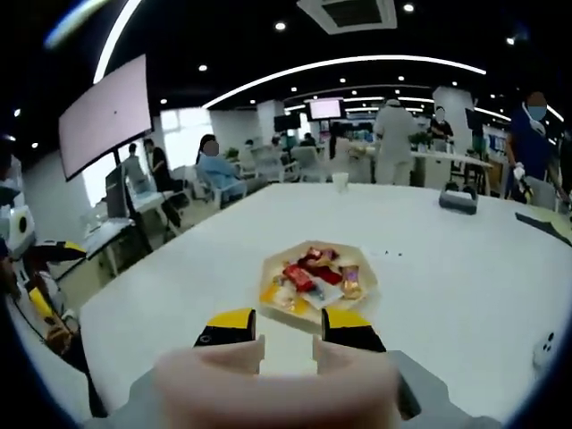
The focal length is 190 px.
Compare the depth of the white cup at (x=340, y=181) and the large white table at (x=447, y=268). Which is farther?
Farther: the white cup
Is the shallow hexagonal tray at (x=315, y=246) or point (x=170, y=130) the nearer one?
The shallow hexagonal tray at (x=315, y=246) is closest.
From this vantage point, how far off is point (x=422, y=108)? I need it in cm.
I'd estimate 405.5 cm.
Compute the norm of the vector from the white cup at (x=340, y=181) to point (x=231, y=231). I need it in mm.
Estimated: 503 mm.
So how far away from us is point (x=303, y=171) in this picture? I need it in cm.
Point (x=303, y=171) sits about 234.3 cm away.
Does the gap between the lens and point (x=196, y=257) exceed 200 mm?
yes
